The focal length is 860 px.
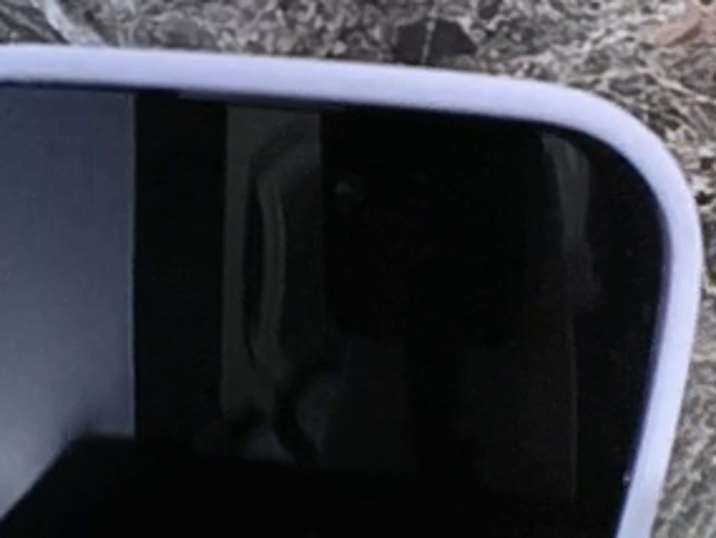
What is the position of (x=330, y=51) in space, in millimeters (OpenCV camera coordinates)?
(-3, -27, 107)

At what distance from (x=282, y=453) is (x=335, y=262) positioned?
0.070 ft

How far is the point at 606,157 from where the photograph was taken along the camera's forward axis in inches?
3.60

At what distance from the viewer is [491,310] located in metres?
0.093

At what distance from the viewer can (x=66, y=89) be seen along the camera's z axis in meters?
0.091

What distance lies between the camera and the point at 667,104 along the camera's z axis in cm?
10.7

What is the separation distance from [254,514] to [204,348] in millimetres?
19

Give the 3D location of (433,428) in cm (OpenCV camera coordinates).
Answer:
(0.8, 1.7, 9.2)

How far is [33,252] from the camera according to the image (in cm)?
9.1

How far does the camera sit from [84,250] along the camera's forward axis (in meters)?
0.091

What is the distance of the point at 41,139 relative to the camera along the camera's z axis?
91 millimetres

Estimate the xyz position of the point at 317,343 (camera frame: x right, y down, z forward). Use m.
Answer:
(-0.004, 0.008, 0.093)

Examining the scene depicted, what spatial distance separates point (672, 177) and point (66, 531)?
77 millimetres

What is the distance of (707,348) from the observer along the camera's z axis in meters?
0.106

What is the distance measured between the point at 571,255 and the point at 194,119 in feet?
0.144

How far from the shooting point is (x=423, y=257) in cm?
9.3

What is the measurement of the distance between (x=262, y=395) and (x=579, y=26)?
6.1cm
